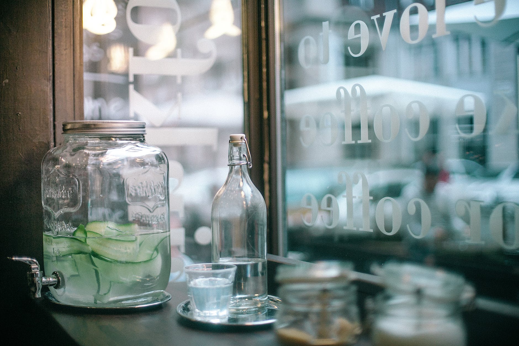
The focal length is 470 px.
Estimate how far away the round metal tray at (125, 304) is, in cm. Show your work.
Opposite edges: (44, 298), (171, 298)
Real size: about 25.5 cm
Apparent size = 171 - 44 = 127 px
Distance from the camera = focal length * real size / apparent size = 470 * 25.5 / 127 = 94.4 cm
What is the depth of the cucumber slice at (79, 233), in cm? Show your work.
Opposite edges: (73, 231), (85, 242)
Real size: about 3.1 cm
Apparent size = sqrt((85 - 73)^2 + (242 - 231)^2) = 16 px
Distance from the camera = focal length * real size / apparent size = 470 * 3.1 / 16 = 91.1 cm
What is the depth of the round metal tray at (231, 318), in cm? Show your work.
Opposite edges: (176, 312), (279, 306)
Real size: about 18.0 cm
Apparent size = sqrt((279 - 176)^2 + (312 - 306)^2) = 103 px
Distance from the camera = focal length * real size / apparent size = 470 * 18.0 / 103 = 82.1 cm
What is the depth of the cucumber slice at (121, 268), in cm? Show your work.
Opposite edges: (94, 268), (161, 268)
Real size: about 12.9 cm
Apparent size = 161 - 94 = 67 px
Distance from the camera = focal length * real size / apparent size = 470 * 12.9 / 67 = 90.5 cm
